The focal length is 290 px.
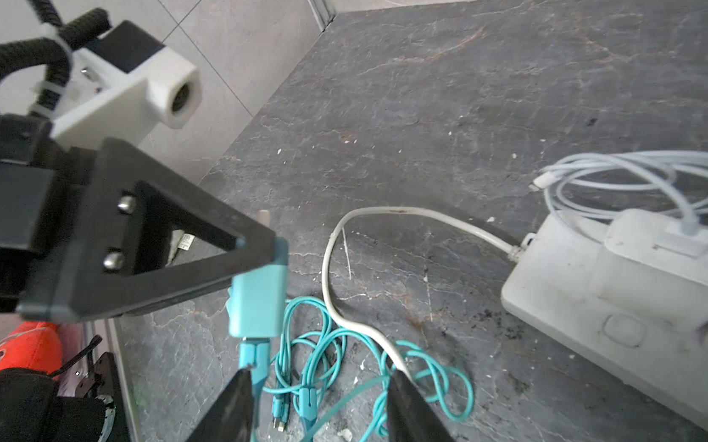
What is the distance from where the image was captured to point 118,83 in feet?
0.43

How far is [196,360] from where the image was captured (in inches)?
13.08

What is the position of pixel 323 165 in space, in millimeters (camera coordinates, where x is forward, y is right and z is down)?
(405, -47, -74)

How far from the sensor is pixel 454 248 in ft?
0.91

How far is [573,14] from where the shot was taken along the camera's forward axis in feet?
1.14

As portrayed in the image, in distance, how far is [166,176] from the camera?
0.376ft

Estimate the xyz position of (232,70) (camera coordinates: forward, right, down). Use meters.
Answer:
(0.585, -0.264, -0.302)

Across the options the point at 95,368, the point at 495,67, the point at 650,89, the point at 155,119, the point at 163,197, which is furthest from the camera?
the point at 95,368

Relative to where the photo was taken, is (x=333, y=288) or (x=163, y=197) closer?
(x=163, y=197)

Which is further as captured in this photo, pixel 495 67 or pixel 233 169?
pixel 233 169

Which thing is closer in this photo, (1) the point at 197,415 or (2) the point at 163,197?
(2) the point at 163,197

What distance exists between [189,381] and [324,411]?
185 millimetres

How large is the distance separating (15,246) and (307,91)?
500mm

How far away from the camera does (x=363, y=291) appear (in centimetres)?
29.1

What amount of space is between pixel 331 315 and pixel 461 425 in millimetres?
130

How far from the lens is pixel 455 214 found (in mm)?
292

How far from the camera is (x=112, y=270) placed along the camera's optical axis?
0.322 feet

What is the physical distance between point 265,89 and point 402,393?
0.70 meters

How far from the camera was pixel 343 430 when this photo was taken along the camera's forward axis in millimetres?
240

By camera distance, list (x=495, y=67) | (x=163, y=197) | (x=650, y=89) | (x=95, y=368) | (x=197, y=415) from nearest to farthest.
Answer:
(x=163, y=197)
(x=650, y=89)
(x=197, y=415)
(x=495, y=67)
(x=95, y=368)

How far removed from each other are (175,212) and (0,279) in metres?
0.06

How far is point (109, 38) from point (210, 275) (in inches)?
5.19

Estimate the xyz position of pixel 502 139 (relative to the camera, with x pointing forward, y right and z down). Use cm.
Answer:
(30.9, 14.9, -7.8)
